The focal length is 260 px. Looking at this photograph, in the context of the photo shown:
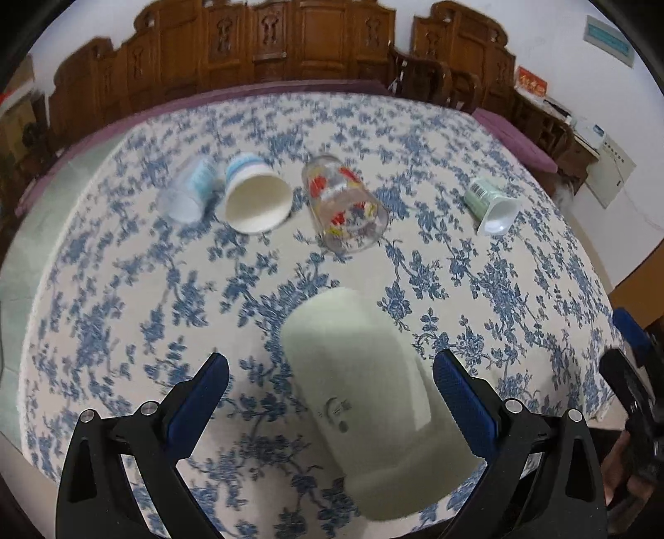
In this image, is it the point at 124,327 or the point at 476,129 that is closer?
the point at 124,327

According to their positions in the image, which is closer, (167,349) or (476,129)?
(167,349)

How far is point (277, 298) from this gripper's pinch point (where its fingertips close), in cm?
10.7

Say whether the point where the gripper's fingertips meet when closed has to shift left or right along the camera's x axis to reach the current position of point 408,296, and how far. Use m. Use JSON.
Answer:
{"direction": "right", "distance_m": 0.073}

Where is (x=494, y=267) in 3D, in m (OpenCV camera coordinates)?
(0.197, -0.017, 0.265)

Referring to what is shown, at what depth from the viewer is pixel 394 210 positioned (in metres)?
0.294

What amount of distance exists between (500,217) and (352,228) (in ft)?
0.662

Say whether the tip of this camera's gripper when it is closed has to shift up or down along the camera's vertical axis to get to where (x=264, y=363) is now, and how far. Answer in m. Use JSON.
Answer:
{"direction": "down", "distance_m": 0.032}

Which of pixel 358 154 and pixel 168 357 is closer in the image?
pixel 168 357

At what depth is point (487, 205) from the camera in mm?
264

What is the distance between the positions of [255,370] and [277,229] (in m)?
0.150

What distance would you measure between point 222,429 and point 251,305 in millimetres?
111

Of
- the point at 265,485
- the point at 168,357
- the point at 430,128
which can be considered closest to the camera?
the point at 265,485

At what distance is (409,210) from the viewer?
299 mm

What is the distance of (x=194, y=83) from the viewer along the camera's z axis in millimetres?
817

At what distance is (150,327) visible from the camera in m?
0.197

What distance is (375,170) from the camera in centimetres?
34.1

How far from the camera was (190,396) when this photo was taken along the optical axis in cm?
7.5

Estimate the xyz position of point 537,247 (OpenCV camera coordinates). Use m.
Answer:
(0.315, -0.053, 0.295)

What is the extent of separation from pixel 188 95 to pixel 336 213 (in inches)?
50.84

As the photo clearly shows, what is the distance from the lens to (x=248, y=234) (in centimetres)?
26.2

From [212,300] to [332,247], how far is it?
0.128m

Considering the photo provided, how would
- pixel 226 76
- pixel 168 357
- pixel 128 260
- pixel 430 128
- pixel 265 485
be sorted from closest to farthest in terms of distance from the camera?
1. pixel 265 485
2. pixel 168 357
3. pixel 128 260
4. pixel 430 128
5. pixel 226 76

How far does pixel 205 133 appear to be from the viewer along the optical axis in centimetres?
39.2

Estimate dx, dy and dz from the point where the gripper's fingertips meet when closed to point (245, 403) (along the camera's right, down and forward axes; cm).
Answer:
(-6.7, 6.0, 4.4)

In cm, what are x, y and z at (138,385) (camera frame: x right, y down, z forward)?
(-17.4, 9.4, 16.6)

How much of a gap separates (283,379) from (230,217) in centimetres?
16.1
